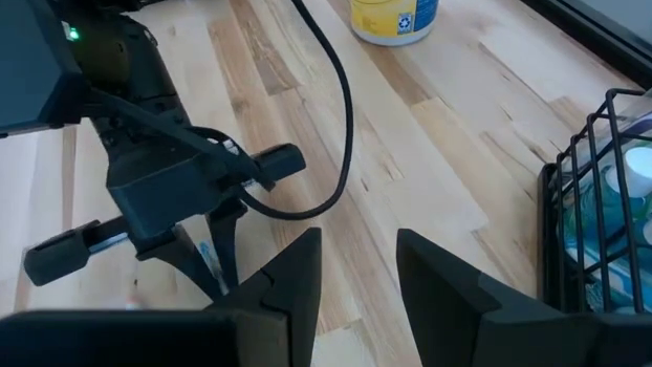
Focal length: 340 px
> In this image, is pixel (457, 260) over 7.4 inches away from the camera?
No
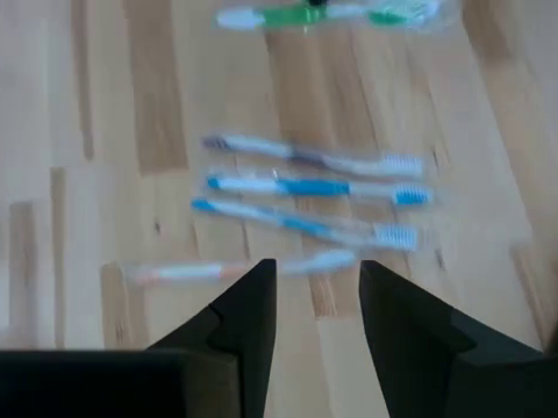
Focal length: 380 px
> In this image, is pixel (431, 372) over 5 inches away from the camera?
No
